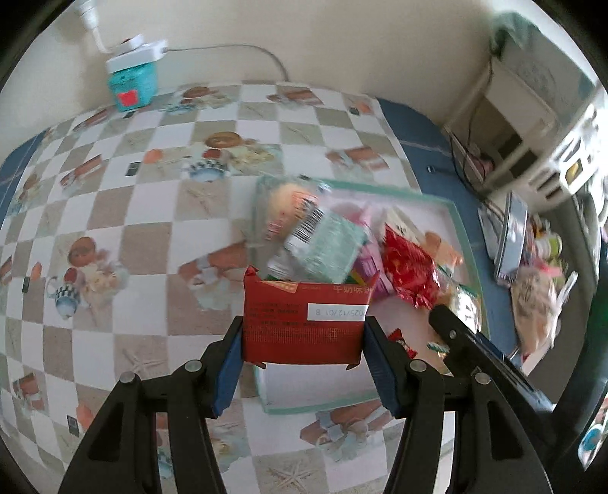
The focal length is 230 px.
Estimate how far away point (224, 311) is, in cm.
20.7
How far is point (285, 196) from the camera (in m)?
0.207
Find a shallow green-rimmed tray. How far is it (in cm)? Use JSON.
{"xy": [462, 228], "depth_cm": 28.4}
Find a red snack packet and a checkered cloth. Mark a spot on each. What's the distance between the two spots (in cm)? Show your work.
Red snack packet: pixel (304, 323), depth ≈ 9.9 cm
Checkered cloth: pixel (114, 228), depth ≈ 20.7 cm
Offset in the image plane ≈ 23.1 cm
Depth offset = 20.7 − 9.9 = 10.8 cm
Total distance = √(offset in the image plane² + depth offset²) = √(23.1² + 10.8²) = 25.5 cm
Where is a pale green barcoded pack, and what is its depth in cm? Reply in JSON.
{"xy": [327, 243], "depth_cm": 17.3}
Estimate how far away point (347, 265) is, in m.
0.170
